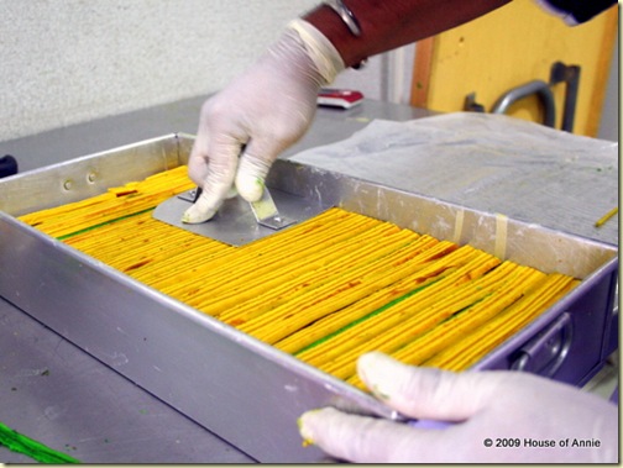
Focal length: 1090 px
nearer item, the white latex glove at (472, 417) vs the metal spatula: white latex glove
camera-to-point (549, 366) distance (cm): 74.0
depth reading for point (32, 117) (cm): 134.2
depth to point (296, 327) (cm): 80.5
